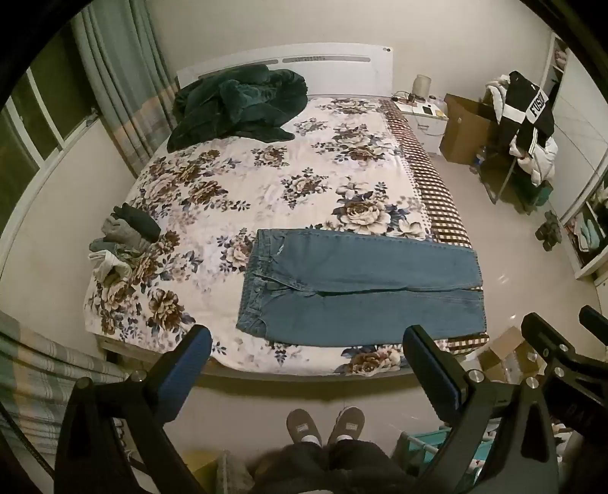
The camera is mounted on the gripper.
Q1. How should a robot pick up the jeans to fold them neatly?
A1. Grip the edges and keep the fabric flat.

Q2. So how far away from us is the blanket at (236,106) in this picture?
A2. ~111.5cm

Q3. For this photo, is the bedsheet at (243,198) or the pants at (361,289) closer to the camera?
A3. the pants

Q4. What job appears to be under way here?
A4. Folding clothes on a bed

Q5. Give me the range from the camera to the spot at (383,394).
A5. ~94.4cm

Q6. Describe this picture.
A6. A bedroom is seen from above, with blue jeans laid flat on a floral-covered bed, a dark green bundle of fabric near the headboard, a few small rolled-up cloth items at the left edge, and someone's feet and dark mechanical arms at the bottom.

